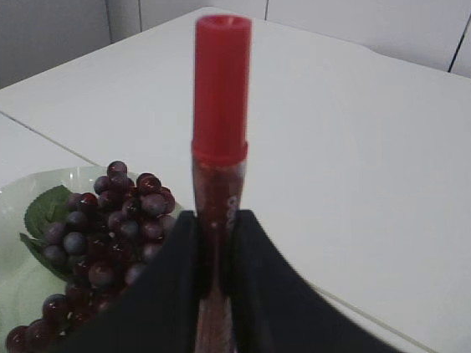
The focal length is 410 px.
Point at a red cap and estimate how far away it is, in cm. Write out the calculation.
Location: (222, 35)
Edge pixels: (219, 165), (224, 15)
Size in the image = √((224 - 219)² + (165 - 15)²) = 150 px
Physical size ≈ 3.4 cm
Depth = focal length · physical size / size in the image = 410 · 3.4 / 150 = 9.3 cm
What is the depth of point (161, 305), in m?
0.073
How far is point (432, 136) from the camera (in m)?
0.587
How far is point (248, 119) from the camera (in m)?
0.616
